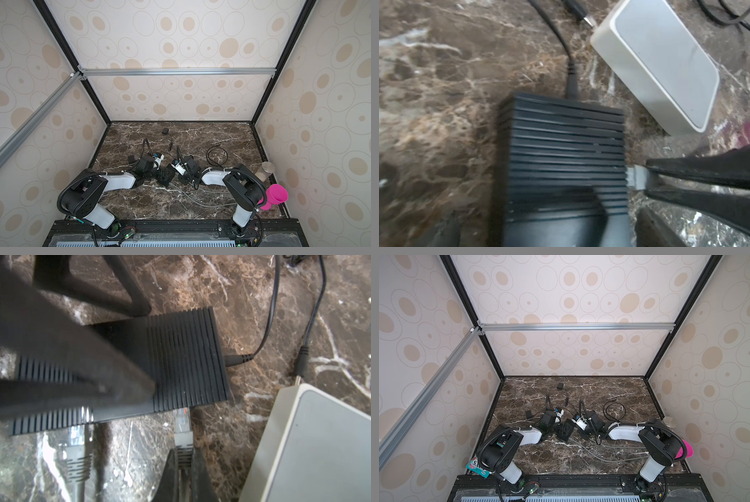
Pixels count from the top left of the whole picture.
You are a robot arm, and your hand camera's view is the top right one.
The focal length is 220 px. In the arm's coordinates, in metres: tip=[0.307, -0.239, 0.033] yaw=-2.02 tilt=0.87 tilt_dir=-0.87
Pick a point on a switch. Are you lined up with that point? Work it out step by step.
Switch: at (563, 151)
Going straight down, the gripper lands at: (545, 224)
Gap right in the picture ≈ 0.007 m
Gap up in the picture ≈ 0.028 m
Picture right, in the arm's axes = (cos(yaw), sin(yaw)) = (cos(-2.02), sin(-2.02)) = (-0.434, -0.901)
Picture up, in the arm's axes = (-sin(yaw), cos(yaw)) = (0.901, -0.434)
Move = gap right × picture right + gap up × picture up = 0.007 × (-0.434, -0.901) + 0.028 × (0.901, -0.434) = (0.022, -0.018) m
New position = tip + move = (0.307, -0.239) + (0.022, -0.018) = (0.329, -0.257) m
Distance to move = √(0.022² + (-0.018)²) = 0.028 m
Lined up (within 0.02 m)? 0.028 ≥ 0.02, so no
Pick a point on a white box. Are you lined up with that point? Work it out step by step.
White box: at (659, 55)
Going straight down, the gripper lands at: (545, 224)
Gap right in the picture ≈ 0.090 m
Gap up in the picture ≈ 0.092 m
Picture right, in the arm's axes = (cos(yaw), sin(yaw)) = (cos(-2.02), sin(-2.02)) = (-0.434, -0.901)
Picture up, in the arm's axes = (-sin(yaw), cos(yaw)) = (0.901, -0.434)
Move = gap right × picture right + gap up × picture up = 0.090 × (-0.434, -0.901) + 0.092 × (0.901, -0.434) = (0.044, -0.121) m
New position = tip + move = (0.307, -0.239) + (0.044, -0.121) = (0.351, -0.360) m
Distance to move = √(0.044² + (-0.121)²) = 0.129 m
Lined up (within 0.02 m)? 0.129 ≥ 0.02, so no
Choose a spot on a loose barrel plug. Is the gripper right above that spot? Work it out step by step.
Loose barrel plug: at (576, 11)
Going straight down, the gripper lands at: (545, 224)
Gap right in the picture ≈ 0.032 m
Gap up in the picture ≈ 0.120 m
Picture right, in the arm's axes = (cos(yaw), sin(yaw)) = (cos(-2.02), sin(-2.02)) = (-0.434, -0.901)
Picture up, in the arm's axes = (-sin(yaw), cos(yaw)) = (0.901, -0.434)
Move = gap right × picture right + gap up × picture up = 0.032 × (-0.434, -0.901) + 0.120 × (0.901, -0.434) = (0.094, -0.081) m
New position = tip + move = (0.307, -0.239) + (0.094, -0.081) = (0.401, -0.320) m
Distance to move = √(0.094² + (-0.081)²) = 0.124 m
Lined up (within 0.02 m)? 0.124 ≥ 0.02, so no
